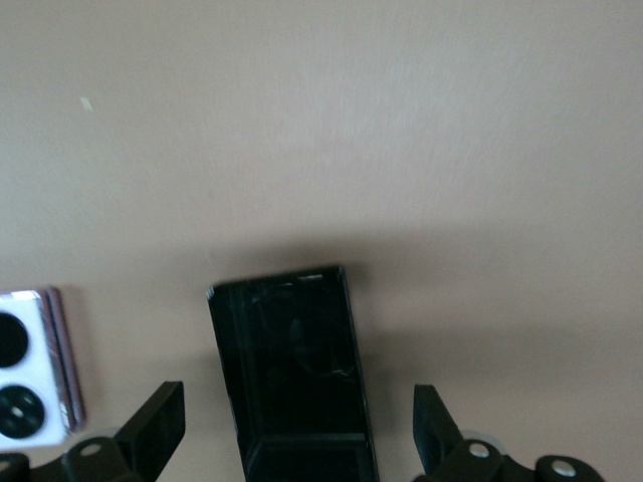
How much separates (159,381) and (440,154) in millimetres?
195

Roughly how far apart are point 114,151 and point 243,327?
0.374 feet

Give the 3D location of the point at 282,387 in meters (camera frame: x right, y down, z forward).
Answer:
(-0.021, 0.071, 0.195)

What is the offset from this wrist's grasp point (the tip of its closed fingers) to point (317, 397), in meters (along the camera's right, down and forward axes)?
(0.007, 0.014, 0.031)

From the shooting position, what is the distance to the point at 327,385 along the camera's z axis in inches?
7.64

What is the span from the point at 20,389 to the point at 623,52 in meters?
0.343

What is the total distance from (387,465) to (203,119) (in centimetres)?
20.9

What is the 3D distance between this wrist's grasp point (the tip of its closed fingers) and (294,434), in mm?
49

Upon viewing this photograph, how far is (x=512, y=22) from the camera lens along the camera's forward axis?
17.9 centimetres

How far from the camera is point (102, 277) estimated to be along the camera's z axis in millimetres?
212

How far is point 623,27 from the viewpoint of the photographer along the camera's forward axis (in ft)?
0.578

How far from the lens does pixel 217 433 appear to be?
0.219 m

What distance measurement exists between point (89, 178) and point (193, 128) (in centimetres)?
6.3

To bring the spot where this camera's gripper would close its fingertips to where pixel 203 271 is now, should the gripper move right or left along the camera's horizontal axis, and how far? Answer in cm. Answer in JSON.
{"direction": "left", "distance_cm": 5.4}

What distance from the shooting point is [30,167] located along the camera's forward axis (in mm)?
206

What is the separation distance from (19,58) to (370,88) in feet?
0.588

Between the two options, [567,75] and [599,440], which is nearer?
[567,75]

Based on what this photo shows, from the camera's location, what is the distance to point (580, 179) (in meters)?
0.186

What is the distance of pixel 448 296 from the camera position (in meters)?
0.199

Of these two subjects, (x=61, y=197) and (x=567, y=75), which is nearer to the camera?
(x=567, y=75)

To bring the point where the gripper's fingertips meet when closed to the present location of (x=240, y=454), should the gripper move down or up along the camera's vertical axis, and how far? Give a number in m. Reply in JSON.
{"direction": "down", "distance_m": 0.048}

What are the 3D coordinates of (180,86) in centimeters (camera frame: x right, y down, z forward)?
(-7.2, -8.0, 19.4)

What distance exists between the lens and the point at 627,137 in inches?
7.18

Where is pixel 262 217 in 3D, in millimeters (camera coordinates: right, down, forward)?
(-32, -14, 200)
